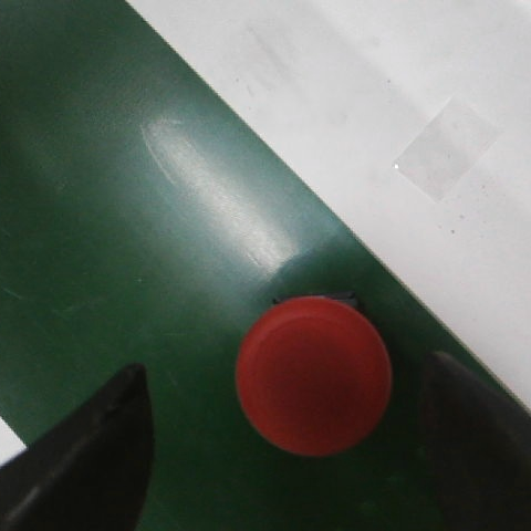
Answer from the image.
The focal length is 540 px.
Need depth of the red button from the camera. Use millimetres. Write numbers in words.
One hundred thirty-one millimetres.
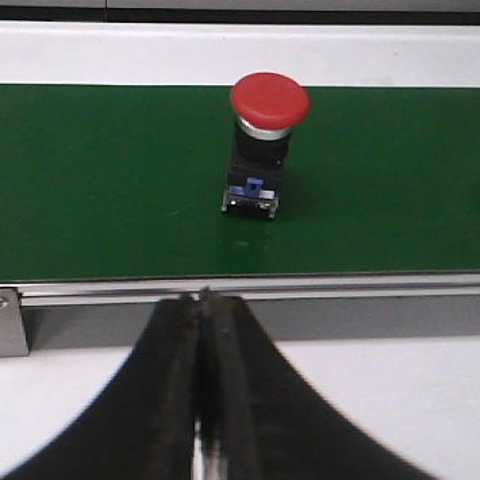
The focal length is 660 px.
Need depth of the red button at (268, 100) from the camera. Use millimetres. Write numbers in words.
Three hundred eleven millimetres.
